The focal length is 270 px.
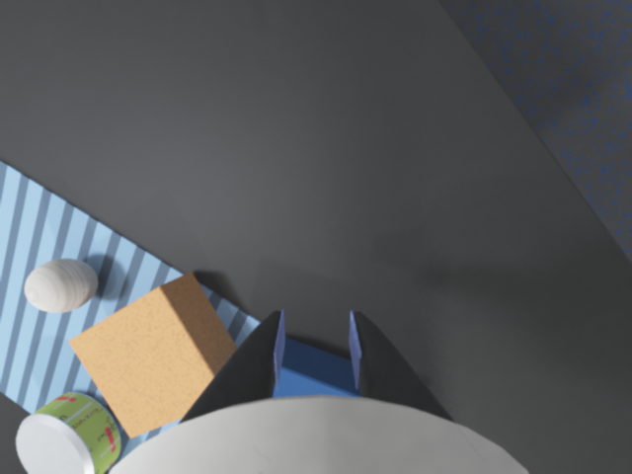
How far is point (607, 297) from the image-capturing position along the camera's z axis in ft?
0.529

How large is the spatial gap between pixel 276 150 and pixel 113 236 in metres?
0.158

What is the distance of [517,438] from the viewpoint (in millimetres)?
188

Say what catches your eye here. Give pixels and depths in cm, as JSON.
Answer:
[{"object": "ball", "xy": [61, 285], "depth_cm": 20.3}, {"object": "box", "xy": [156, 355], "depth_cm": 19.5}, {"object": "can", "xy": [69, 436], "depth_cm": 23.3}]

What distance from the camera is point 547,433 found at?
18.3 centimetres

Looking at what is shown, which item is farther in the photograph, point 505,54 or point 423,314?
point 505,54

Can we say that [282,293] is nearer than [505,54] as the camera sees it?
Yes

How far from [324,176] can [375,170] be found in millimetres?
34

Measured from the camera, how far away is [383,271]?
186 mm

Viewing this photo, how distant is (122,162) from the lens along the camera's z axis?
0.214 m

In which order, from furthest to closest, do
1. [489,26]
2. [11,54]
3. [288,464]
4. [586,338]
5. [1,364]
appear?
1. [489,26]
2. [1,364]
3. [11,54]
4. [586,338]
5. [288,464]

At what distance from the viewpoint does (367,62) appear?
0.542 ft

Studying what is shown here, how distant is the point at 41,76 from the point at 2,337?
26.0cm

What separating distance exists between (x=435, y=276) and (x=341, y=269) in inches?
2.46

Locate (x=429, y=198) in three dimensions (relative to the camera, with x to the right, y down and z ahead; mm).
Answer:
(71, -24, 172)

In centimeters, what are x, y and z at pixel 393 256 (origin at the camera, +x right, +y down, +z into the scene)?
(5.2, 1.3, 18.3)

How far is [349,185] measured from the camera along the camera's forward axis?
181mm

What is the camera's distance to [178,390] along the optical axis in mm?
197
